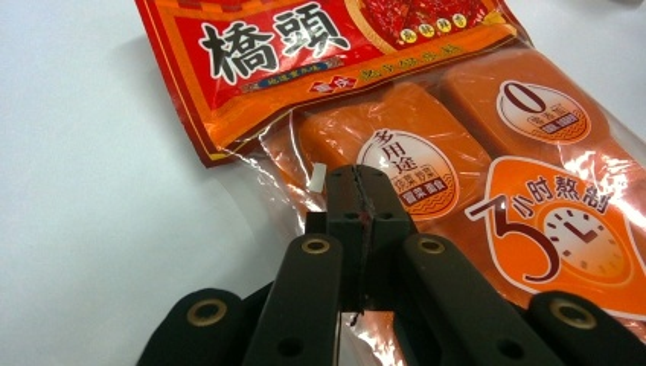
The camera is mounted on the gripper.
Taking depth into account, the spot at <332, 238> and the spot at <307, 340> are 2.8 cm apart.
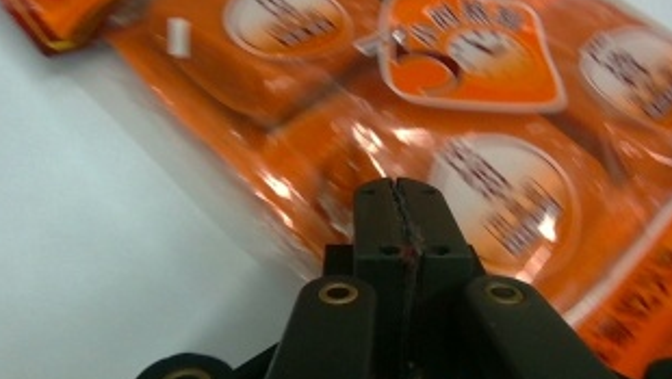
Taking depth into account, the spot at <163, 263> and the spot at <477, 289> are 8.2 cm apart.
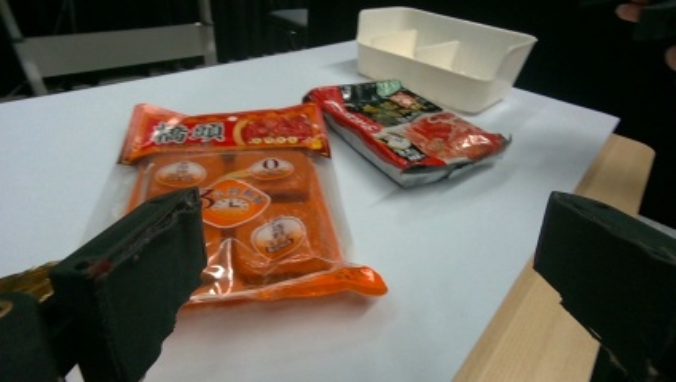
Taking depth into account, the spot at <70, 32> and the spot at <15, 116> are 164.9 cm apart.
